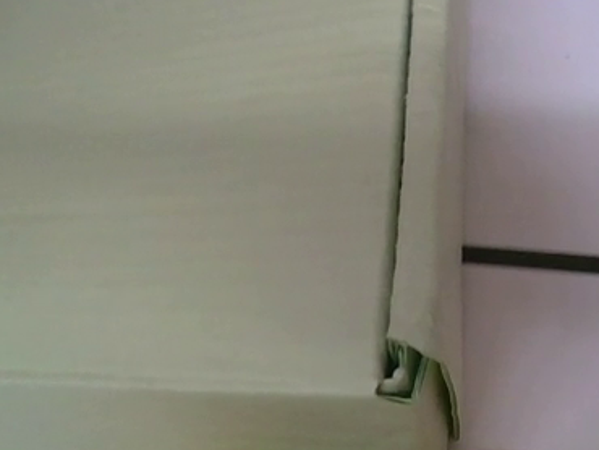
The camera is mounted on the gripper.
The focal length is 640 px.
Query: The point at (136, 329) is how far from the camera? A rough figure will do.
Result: I'd say 8 cm.
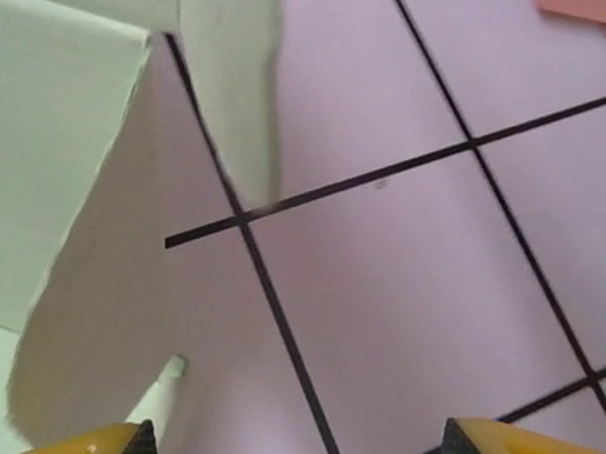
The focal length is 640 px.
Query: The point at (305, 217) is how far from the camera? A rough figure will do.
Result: I'd say 23 cm.
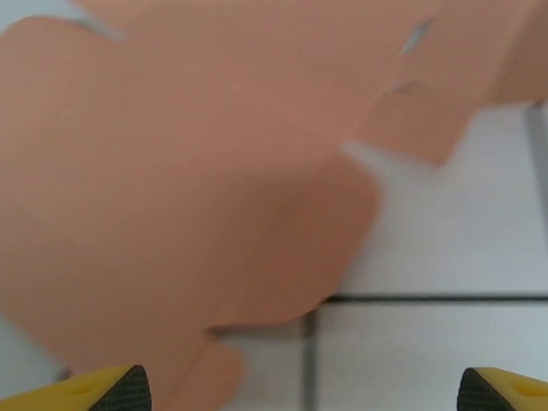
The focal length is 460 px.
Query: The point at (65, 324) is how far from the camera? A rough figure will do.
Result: I'd say 19 cm.
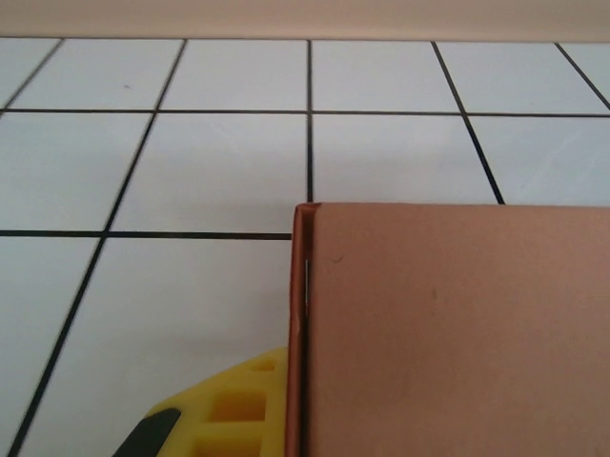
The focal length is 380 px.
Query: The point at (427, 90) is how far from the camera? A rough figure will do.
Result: I'd say 26 cm.
